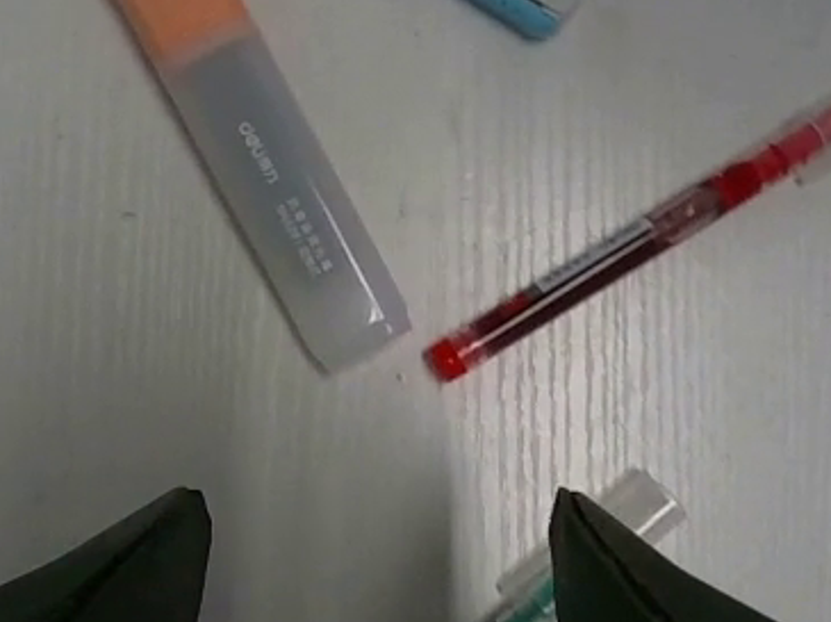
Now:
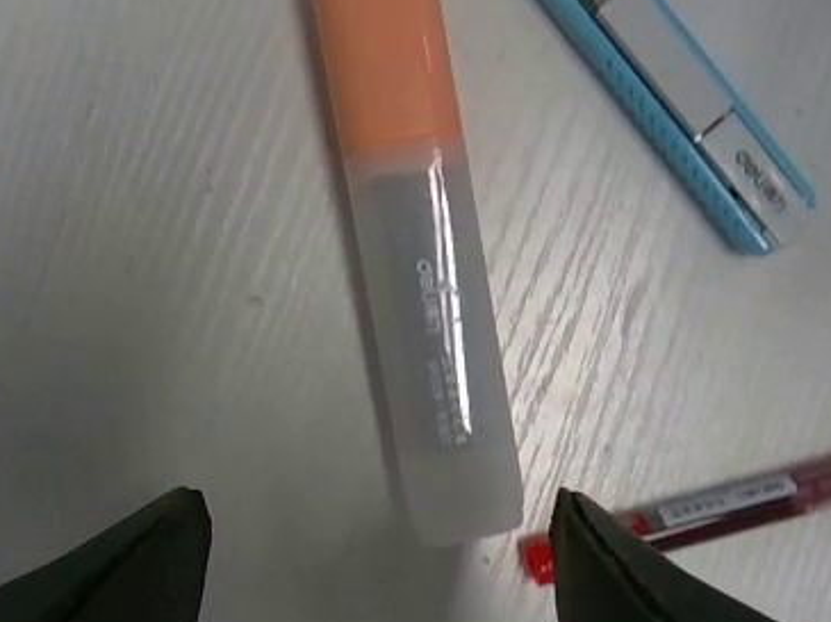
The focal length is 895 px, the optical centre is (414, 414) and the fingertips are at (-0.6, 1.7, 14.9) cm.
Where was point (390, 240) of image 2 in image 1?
[210, 114]
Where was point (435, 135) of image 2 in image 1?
[222, 17]
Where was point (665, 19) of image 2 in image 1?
out of view
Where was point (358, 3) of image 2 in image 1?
out of view
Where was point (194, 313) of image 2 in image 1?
[81, 241]
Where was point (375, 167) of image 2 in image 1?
[180, 60]
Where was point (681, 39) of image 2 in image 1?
out of view
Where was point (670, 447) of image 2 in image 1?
[532, 228]
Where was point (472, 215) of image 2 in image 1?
[278, 75]
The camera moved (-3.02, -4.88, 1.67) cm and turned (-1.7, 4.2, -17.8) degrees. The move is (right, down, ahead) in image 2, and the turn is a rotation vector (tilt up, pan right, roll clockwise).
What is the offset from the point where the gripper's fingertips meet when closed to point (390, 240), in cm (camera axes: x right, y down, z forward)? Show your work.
Match in image 1: (210, 114)
Lens distortion: small
Corrected for the turn = (210, 114) rotated by (1.7, -4.2, 17.8) degrees = (247, 20)
Shift in y = 20 − 240 = -220 px
Pixels from centre = 20 − 414 = -394 px
Depth = (focal length × move down − pixels from centre × move ahead) ÷ shift = (895 × (-4.88) − (-394) × 1.67) ÷ (-220) = (-4367.6 − (-657.98)) ÷ (-220) = -3709.62 ÷ (-220) = 16.9 cm
Right of the camera = (x − centre x) × depth ÷ focal length = (390 − 414) × 16.9 ÷ 895 = -0.5 cm
Down from the camera = (y − centre y) × depth ÷ focal length = (240 − 414) × 16.9 ÷ 895 = -3.3 cm
From the fingertips = (right, down, depth) − fingertips = (-0.5, -3.3, 16.9) − (-0.6, 1.7, 14.9) = (0.1, -5.0, 2.0) cm
Is that point where the fingertips would close? no
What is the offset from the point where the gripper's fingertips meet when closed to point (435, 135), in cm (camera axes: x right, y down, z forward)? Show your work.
Match in image 1: (222, 17)
Lens distortion: small
Corrected for the turn = (222, 17) rotated by (1.7, -4.2, 17.8) degrees = (290, -72)
Shift in y = -72 − 135 = -207 px
Pixels from centre = -72 − 414 = -486 px
Depth = (focal length × move down − pixels from centre × move ahead) ÷ shift = (895 × (-4.88) − (-486) × 1.67) ÷ (-207) = (-4367.6 − (-811.62)) ÷ (-207) = -3555.98 ÷ (-207) = 17.2 cm
Right of the camera = (x − centre x) × depth ÷ focal length = (435 − 414) × 17.2 ÷ 895 = 0.4 cm
Down from the camera = (y − centre y) × depth ÷ focal length = (135 − 414) × 17.2 ÷ 895 = -5.4 cm
From the fingertips = (right, down, depth) − fingertips = (0.4, -5.4, 17.2) − (-0.6, 1.7, 14.9) = (1.0, -7.1, 2.3) cm
Is that point where the fingertips would close? no
